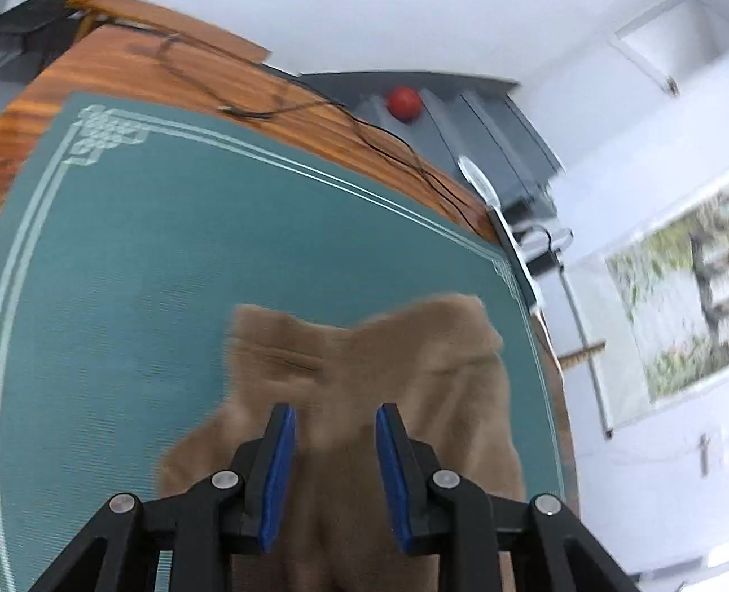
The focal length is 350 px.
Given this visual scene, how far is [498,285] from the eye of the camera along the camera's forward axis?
22.85 inches

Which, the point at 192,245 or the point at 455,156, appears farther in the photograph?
the point at 455,156

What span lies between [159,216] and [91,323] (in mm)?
101

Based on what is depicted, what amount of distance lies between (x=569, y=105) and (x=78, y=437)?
2.275 m

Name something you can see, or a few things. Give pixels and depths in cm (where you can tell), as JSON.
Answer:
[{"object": "green mat", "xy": [115, 291], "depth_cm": 18.3}, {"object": "brown fleece garment", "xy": [369, 392]}, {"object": "red ball", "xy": [404, 103], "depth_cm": 168.4}]

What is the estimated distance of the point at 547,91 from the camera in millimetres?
1644

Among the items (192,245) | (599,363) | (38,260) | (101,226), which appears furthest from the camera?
(599,363)

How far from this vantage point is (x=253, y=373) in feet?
0.656

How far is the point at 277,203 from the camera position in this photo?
317 mm

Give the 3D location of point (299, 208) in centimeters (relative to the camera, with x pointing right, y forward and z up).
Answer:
(-6.3, 33.3, 8.8)

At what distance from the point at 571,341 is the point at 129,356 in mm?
1577

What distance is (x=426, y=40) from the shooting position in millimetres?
1491

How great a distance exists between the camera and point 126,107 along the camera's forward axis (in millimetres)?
245

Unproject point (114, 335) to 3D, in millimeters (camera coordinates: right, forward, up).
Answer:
(-153, 171, -22)

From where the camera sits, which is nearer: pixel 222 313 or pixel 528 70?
pixel 222 313

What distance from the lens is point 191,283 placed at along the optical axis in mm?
224

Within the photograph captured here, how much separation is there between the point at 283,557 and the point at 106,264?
0.211 m

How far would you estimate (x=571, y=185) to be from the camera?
1460 mm
